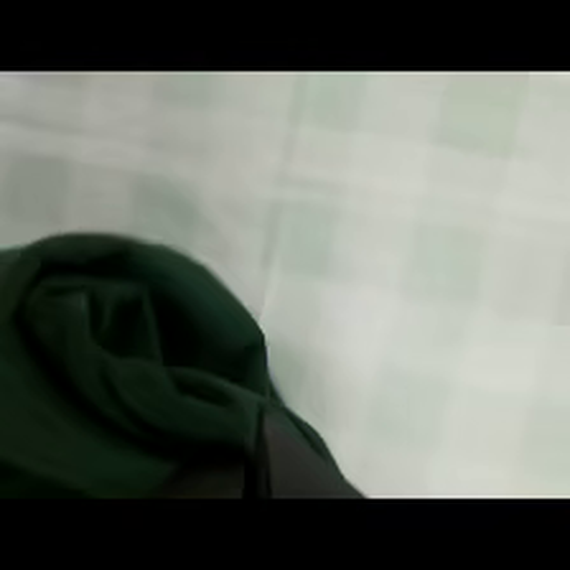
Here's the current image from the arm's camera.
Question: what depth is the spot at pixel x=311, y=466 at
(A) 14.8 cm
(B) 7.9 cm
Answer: A

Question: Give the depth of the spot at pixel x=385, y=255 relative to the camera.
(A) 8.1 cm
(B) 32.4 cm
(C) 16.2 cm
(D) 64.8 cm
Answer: B

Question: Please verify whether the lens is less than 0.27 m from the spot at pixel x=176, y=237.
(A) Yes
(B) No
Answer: B

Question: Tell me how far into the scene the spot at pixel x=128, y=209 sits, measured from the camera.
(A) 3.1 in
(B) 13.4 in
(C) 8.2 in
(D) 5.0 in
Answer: B

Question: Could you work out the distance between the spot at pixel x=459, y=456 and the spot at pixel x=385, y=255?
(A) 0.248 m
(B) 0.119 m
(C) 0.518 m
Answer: B

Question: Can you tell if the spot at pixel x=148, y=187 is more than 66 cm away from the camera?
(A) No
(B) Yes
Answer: A

